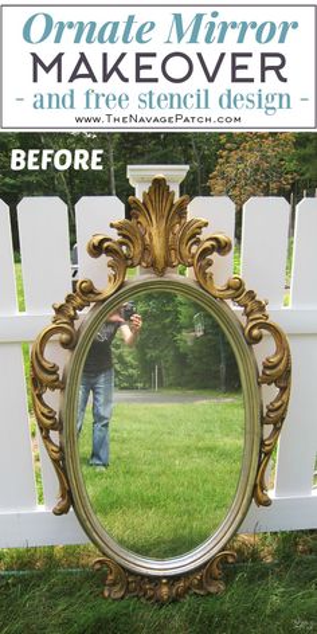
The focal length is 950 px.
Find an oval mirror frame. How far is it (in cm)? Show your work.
Position in the image: (160, 257)
Edges: (160, 176), (164, 599)
Size in the image = √((164 - 160)² + (599 - 176)²) = 423 px
Real size ≈ 102.7 cm
Depth = focal length × real size / size in the image = 950 × 102.7 / 423 = 230.7 cm
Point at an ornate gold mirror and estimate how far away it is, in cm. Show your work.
Position in the image: (153, 427)
Edges: (161, 177), (161, 601)
Size in the image = 601 - 177 = 424 px
Real size ≈ 105.8 cm
Depth = focal length × real size / size in the image = 950 × 105.8 / 424 = 237.1 cm
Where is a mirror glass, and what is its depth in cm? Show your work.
Position in the image: (160, 425)
Edges: (160, 290), (160, 556)
Size in the image = 556 - 290 = 266 px
Real size ≈ 67.4 cm
Depth = focal length × real size / size in the image = 950 × 67.4 / 266 = 240.7 cm
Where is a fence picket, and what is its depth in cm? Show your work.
Position in the image: (44, 285)
Edges: (39, 196), (53, 505)
Size in the image = √((53 - 39)² + (505 - 196)²) = 309 px
Real size ≈ 76.8 cm
Depth = focal length × real size / size in the image = 950 × 76.8 / 309 = 236.1 cm
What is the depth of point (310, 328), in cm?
246.4
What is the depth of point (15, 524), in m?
2.506
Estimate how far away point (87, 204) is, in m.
2.341
